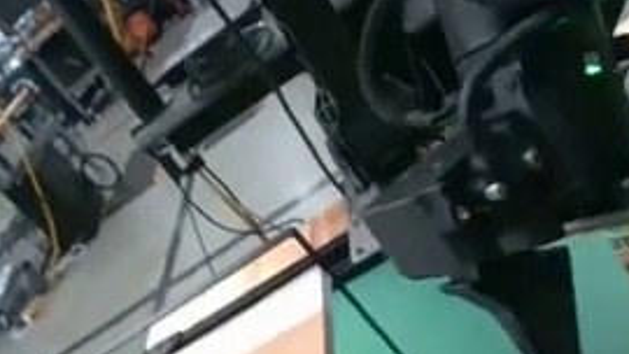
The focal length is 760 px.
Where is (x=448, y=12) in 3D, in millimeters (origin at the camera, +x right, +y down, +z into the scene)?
(51, -63, 305)

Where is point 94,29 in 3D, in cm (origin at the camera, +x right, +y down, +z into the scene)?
(-32.4, -21.4, 112.7)

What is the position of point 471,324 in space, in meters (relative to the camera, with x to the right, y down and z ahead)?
(0.123, 0.117, 0.591)

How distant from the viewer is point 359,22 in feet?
3.41

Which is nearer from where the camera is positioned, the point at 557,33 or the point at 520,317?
the point at 557,33

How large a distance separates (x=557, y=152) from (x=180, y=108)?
939 millimetres

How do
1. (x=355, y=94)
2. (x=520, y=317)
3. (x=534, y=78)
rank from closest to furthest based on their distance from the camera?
1. (x=534, y=78)
2. (x=520, y=317)
3. (x=355, y=94)

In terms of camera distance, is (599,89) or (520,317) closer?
(599,89)

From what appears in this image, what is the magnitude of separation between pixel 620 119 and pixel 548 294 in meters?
0.09

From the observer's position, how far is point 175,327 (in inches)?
35.39

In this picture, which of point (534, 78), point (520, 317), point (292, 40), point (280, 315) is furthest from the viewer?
point (292, 40)

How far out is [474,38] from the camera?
0.29 m

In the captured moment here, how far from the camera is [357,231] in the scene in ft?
2.56

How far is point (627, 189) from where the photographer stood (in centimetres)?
27.4

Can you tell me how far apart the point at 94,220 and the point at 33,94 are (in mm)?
906

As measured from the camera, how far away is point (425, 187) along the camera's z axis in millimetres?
257

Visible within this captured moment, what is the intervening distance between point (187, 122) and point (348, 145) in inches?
21.09

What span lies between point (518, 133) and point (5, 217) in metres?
4.90

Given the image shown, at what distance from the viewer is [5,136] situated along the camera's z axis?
15.097ft

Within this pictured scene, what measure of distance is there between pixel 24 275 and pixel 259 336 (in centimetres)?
418.1

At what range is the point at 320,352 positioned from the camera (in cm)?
42.3

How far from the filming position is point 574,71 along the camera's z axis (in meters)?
0.28
